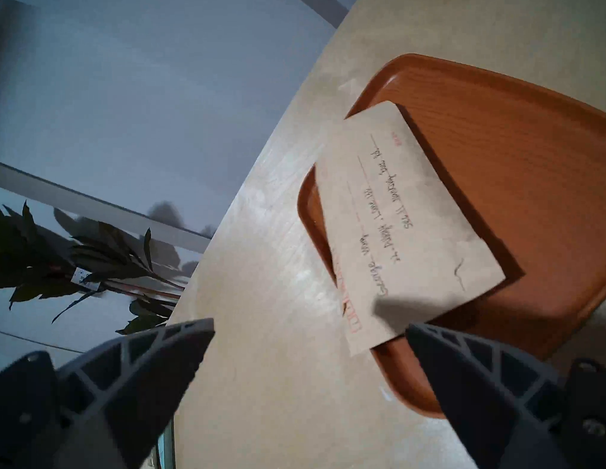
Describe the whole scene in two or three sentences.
A tan paper envelope with handwriting on it lies partly on an orange-brown tray, which rests on a pale tabletop. A plant with dark green leaves is off to the left, near a light-coloured wall. Two dark gripper fingers reach in from the bottom of the view.

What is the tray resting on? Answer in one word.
Table

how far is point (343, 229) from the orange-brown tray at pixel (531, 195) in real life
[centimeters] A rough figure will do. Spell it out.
Twelve centimetres.

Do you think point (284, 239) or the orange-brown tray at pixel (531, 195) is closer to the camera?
The orange-brown tray at pixel (531, 195).

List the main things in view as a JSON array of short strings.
["tray", "envelope", "plant", "table", "wall", "gripper fingers"]

